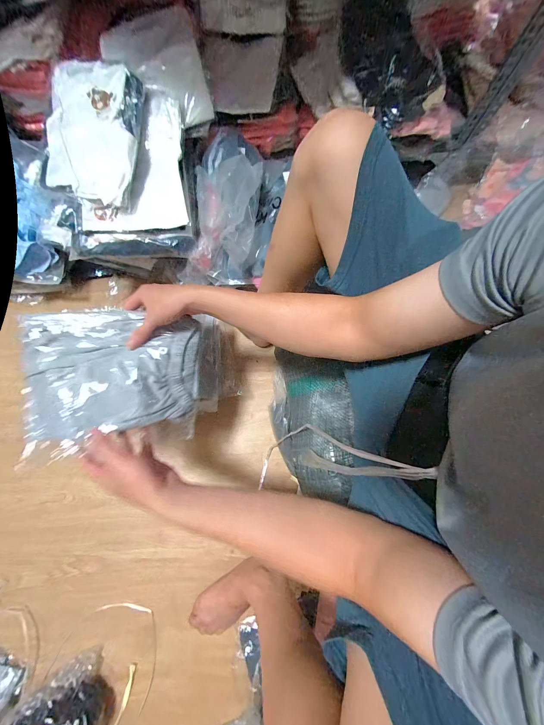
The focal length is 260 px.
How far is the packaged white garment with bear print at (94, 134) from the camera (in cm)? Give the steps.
Edges: (101, 61), (84, 201)
Actual size ≈ 29.3 cm
Size in pixels = √((101 - 84)² + (201 - 61)²) = 141 px
Depth = focal length · actual size / size in pixels = 260 · 29.3 / 141 = 54.0 cm
